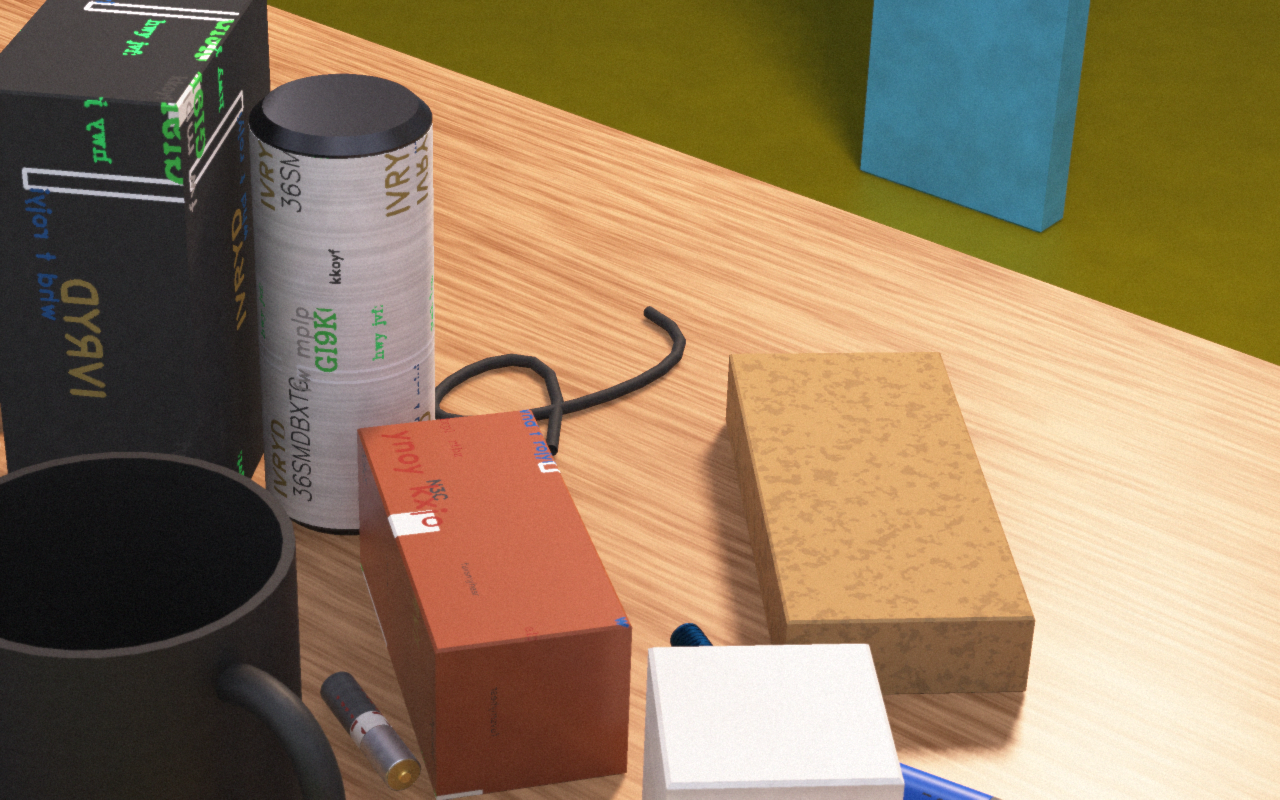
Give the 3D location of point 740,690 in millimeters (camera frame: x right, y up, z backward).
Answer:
(25, -72, -647)

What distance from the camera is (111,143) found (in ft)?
2.350

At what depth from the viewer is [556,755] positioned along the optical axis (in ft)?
2.287

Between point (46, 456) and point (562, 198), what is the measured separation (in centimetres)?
29.9

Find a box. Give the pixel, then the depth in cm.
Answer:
[876,519], 77.3 cm

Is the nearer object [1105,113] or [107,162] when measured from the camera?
[107,162]

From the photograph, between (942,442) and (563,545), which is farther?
(942,442)

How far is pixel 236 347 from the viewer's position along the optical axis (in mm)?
795

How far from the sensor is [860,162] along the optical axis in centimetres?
328.0

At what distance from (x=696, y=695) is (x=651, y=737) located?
0.019m

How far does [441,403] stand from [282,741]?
0.927 feet

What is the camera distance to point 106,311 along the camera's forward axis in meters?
0.743

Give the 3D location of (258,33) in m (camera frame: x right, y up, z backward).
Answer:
(-0.115, 0.110, -0.788)

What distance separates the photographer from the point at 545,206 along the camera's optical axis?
1008 millimetres

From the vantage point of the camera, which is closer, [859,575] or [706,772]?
[706,772]

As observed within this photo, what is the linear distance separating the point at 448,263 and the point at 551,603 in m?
0.297

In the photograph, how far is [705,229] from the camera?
3.264 feet

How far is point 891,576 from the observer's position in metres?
0.747
